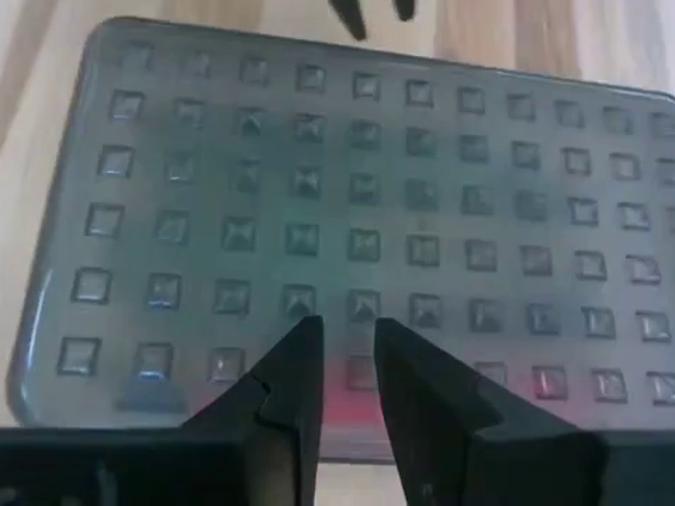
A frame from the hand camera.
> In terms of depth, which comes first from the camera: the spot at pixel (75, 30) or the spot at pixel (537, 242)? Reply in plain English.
The spot at pixel (537, 242) is nearer the lens.
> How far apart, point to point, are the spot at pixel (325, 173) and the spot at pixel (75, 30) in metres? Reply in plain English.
Around 0.156 m.
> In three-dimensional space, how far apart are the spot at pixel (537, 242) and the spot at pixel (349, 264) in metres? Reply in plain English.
About 0.055 m.
